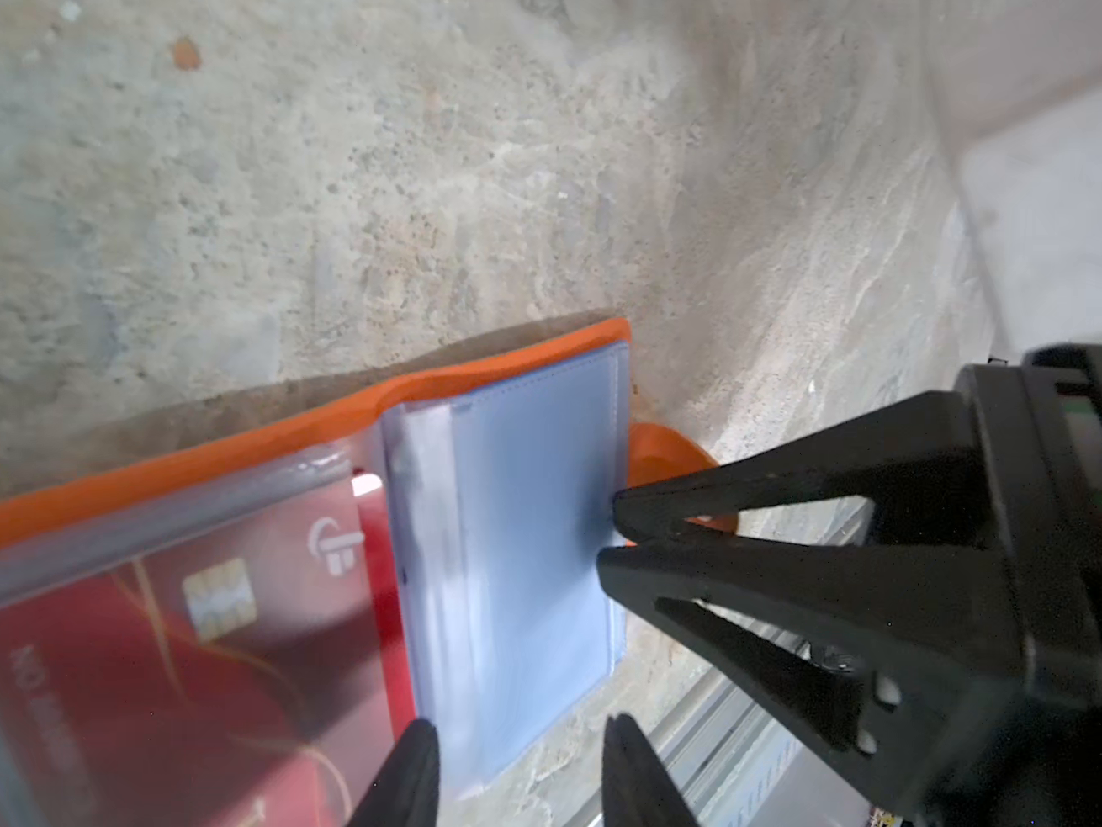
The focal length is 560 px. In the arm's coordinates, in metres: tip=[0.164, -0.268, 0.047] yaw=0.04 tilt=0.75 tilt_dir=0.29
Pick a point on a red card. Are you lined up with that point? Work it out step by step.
Red card: at (178, 673)
Going straight down, the gripper lands at: (414, 656)
Offset right in the image ~ -0.040 m
Offset up in the image ~ 0.020 m (as if seen from straight overhead; perspective puts the point's pixel below the landing spot)
Image right, in the arm's axes = (cos(yaw), sin(yaw)) = (cos(0.04), sin(0.04)) = (0.999, 0.040)
Image up, in the arm's axes = (-sin(yaw), cos(yaw)) = (-0.040, 0.999)
Move = offset right * image right + offset up * image up = -0.040 * (0.999, 0.040) + 0.020 * (-0.040, 0.999) = (-0.041, 0.018) m
New position = tip + move = (0.164, -0.268) + (-0.041, 0.018) = (0.123, -0.250) m
Length of the move = sqrt((-0.041)**2 + 0.018**2) = 0.045 m
Lined up (within 0.02 m)? 0.045 >= 0.02, so no
